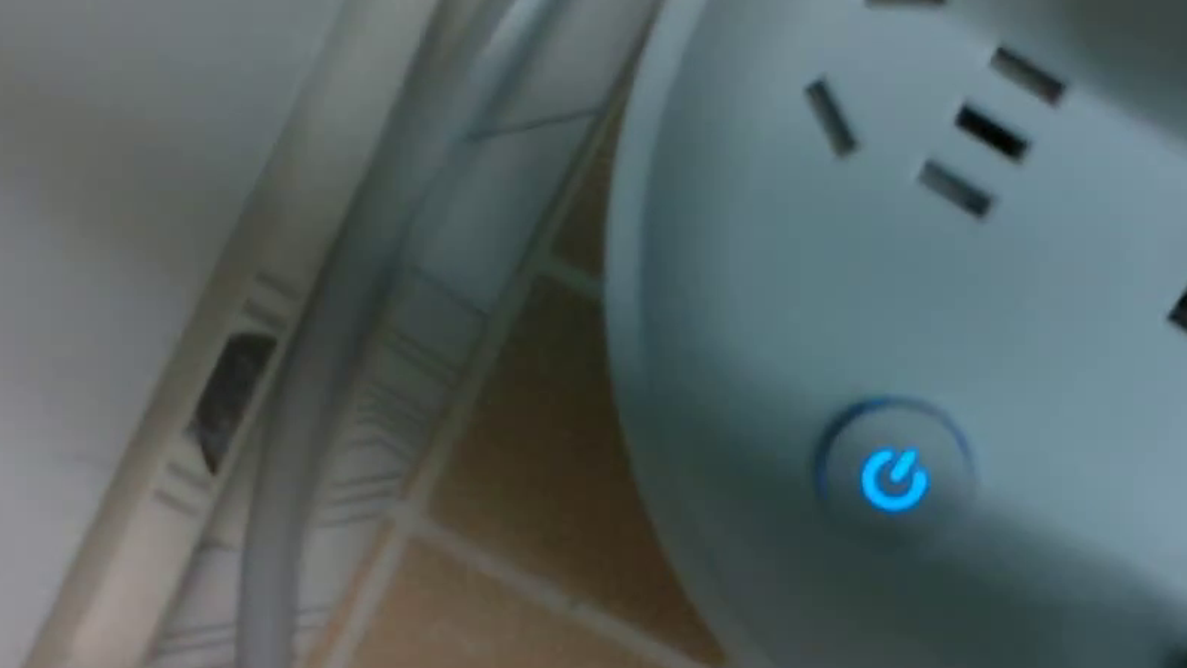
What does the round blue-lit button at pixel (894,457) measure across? 0.6 inches
